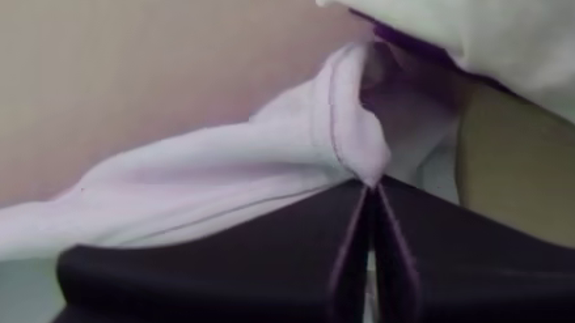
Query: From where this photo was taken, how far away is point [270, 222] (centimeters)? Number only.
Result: 7.2
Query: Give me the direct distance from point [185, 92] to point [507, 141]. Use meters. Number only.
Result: 0.162
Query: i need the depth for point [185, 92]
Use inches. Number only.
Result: 9.2
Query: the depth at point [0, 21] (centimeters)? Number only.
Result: 29.2
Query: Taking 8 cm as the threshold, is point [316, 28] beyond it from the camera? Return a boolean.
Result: True
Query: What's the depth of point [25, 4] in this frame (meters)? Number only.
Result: 0.277
